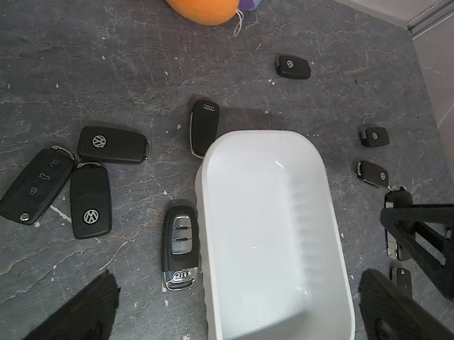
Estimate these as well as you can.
how much to nudge the hand left or right for the box at (268, 223)
[m] Answer: 0.040 to the right
how far do the fingers have to go forward to get to the held key at (396, 199)
[m] Number only. Answer: 0.141
Is it a move to the right to line the TCP up with the held key at (396, 199)? (yes/no) Answer: yes
How far from the camera would you say the box at (268, 223) is? [m] Number only. Answer: 0.335
